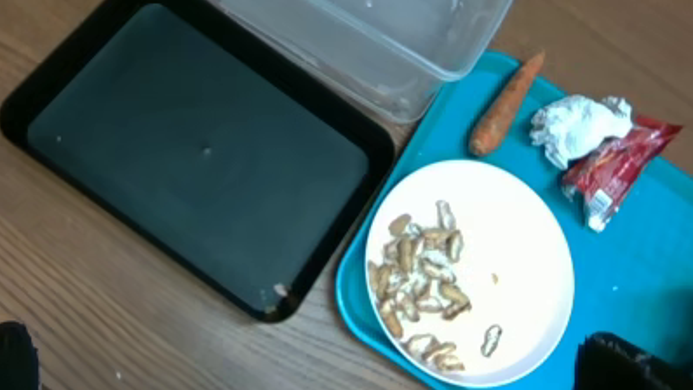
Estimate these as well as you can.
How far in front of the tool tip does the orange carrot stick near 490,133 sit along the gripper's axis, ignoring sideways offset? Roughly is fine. 15 inches
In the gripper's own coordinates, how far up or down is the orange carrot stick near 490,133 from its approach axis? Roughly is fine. down by 5 inches
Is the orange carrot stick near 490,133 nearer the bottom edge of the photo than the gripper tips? no
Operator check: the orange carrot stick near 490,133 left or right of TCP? right
